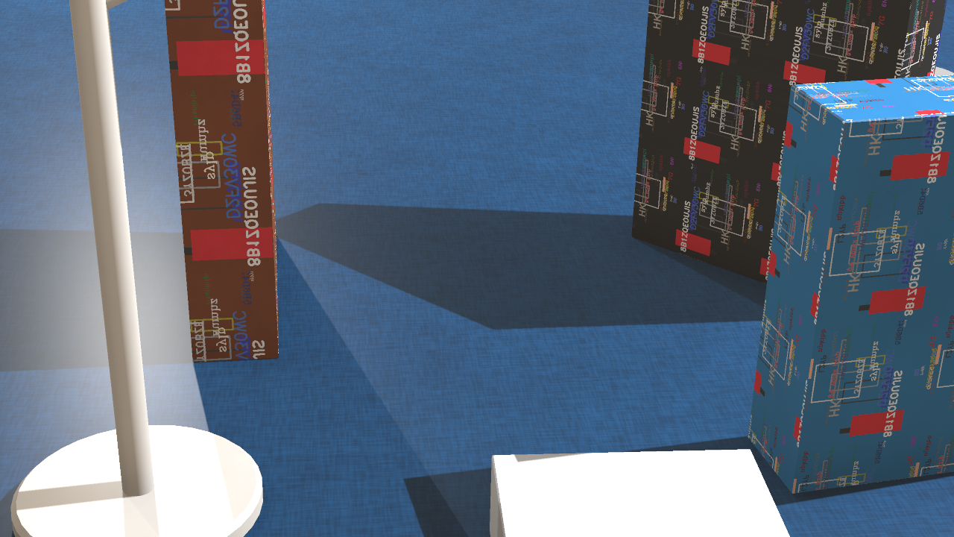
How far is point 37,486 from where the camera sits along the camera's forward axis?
2.387ft

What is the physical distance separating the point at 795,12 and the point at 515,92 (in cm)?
50.0

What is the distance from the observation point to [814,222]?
705 mm

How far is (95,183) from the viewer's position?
647 mm

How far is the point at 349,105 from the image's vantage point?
1336mm

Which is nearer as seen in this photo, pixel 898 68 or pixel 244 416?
pixel 244 416

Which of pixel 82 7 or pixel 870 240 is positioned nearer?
pixel 82 7

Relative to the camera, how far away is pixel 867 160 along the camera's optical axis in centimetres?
67.9

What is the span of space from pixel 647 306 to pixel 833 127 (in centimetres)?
30.5

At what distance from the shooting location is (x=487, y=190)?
1148 millimetres

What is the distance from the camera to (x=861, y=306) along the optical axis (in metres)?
0.716

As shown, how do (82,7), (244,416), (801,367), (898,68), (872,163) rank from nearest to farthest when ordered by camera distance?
(82,7), (872,163), (801,367), (244,416), (898,68)

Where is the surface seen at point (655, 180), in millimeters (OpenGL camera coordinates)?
(134, 66, -1035)

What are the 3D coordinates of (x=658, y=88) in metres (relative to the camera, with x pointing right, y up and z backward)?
(0.132, 0.131, -1.006)

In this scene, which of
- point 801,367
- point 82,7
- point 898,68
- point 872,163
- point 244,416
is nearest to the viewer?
point 82,7

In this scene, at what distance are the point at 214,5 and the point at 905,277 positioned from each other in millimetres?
407

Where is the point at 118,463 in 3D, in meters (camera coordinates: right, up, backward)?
(-0.194, -0.106, -0.749)

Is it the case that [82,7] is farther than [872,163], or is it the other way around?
[872,163]

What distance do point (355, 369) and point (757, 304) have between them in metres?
0.292

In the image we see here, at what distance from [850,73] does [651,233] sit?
213 mm

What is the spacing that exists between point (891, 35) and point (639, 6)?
841 mm

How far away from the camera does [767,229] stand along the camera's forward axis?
0.982 metres

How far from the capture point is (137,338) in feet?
2.257
